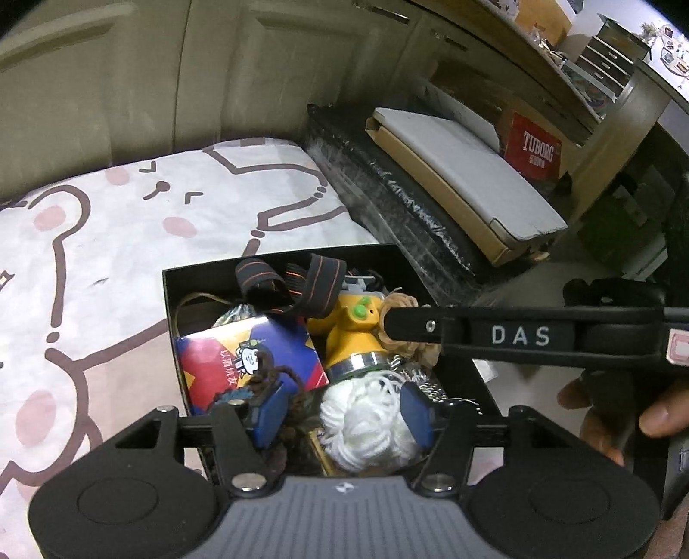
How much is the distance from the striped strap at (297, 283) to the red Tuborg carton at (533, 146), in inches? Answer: They're about 21.9 in apart.
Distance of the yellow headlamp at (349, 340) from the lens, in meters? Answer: 0.233 m from the camera.
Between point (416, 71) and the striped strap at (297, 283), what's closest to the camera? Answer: The striped strap at (297, 283), by the look of it.
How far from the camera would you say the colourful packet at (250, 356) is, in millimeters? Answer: Looks like 199 mm.
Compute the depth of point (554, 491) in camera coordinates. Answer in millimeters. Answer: Approximately 49 mm.
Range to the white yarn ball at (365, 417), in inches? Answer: Approximately 7.0 in.
